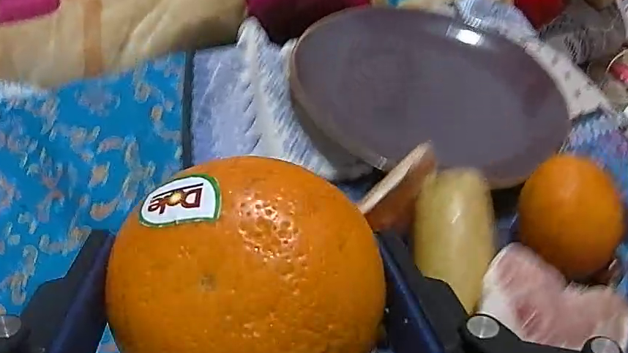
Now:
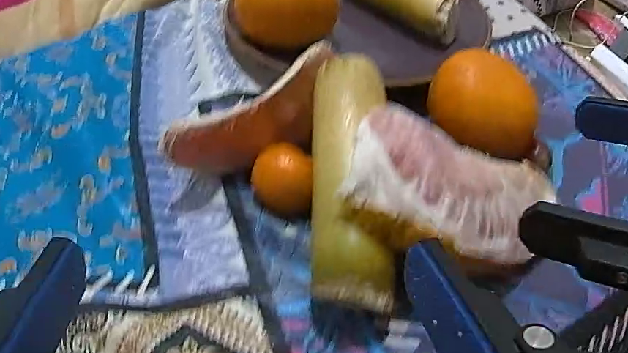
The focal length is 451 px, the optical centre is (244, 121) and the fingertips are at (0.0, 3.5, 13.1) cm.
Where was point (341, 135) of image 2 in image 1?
[454, 266]
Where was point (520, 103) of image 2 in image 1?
[611, 219]
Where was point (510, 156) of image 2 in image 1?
[597, 279]
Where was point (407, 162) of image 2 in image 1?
[531, 317]
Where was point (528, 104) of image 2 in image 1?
[616, 218]
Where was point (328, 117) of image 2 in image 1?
[437, 241]
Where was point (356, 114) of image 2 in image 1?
[471, 246]
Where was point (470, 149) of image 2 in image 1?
[573, 283]
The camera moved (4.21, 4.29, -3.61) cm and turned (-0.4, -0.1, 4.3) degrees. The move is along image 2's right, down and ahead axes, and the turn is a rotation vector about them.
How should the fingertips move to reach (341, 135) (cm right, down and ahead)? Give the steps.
In image 1: (454, 266)
Lens distortion: too large to triangulate
Depth ≈ 17.8 cm
Right of the camera = (x − centre x) × depth ÷ focal length = (341 − 244) × 17.8 ÷ 451 = 3.8 cm
Down from the camera = (y − centre y) × depth ÷ focal length = (135 − 121) × 17.8 ÷ 451 = 0.6 cm
Offset = (right, down, depth) − fingertips = (3.8, 0.6, 17.8) − (0.0, 3.5, 13.1) = (3.8, -2.9, 4.7) cm
Between the fingers? no
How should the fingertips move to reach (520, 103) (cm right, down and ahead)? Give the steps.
In image 1: (611, 219)
Lens distortion: too large to triangulate
Depth ≈ 19.3 cm
Right of the camera ≈ 13.6 cm
Down from the camera ≈ -0.9 cm
Offset = (right, down, depth) − fingertips = (13.6, -0.9, 19.3) − (0.0, 3.5, 13.1) = (13.6, -4.4, 6.2) cm
Between the fingers? no
